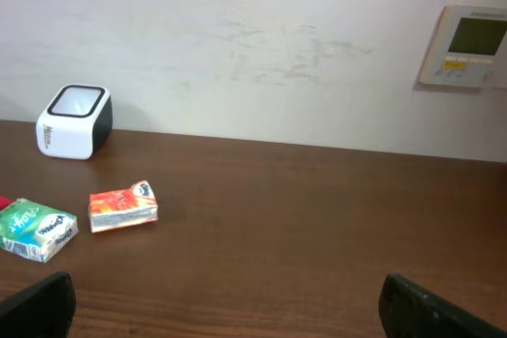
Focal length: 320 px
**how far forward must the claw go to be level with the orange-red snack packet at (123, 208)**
23.6 cm

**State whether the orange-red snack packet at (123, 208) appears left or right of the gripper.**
Left

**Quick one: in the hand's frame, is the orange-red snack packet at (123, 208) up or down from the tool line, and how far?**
Down by 11.3 cm

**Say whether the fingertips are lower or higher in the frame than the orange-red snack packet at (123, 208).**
Lower

